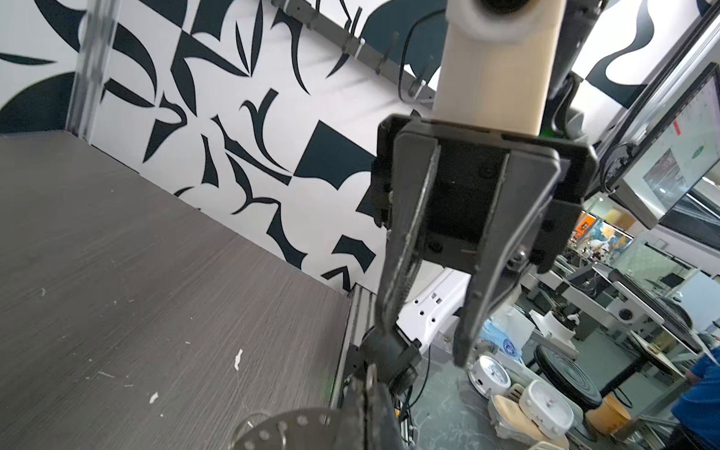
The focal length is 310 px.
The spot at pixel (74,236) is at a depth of 47 cm.
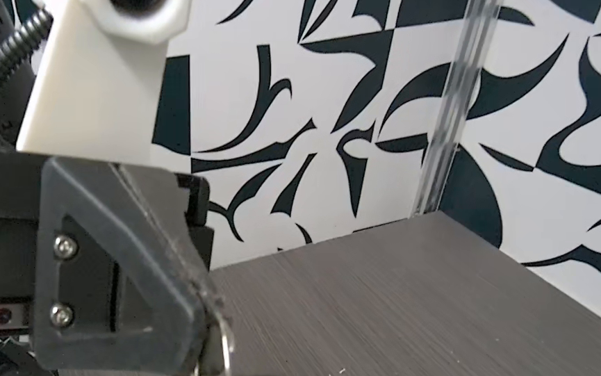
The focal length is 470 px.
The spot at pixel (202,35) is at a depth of 65 cm.
